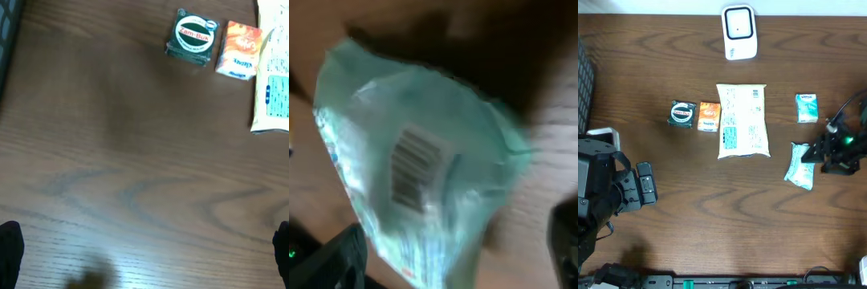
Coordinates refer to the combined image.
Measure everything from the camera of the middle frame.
What lateral offset do the fingertips have to make up to be aligned with the barcode seen at x=411, y=167? No need to be exact.
-> Left 10 mm
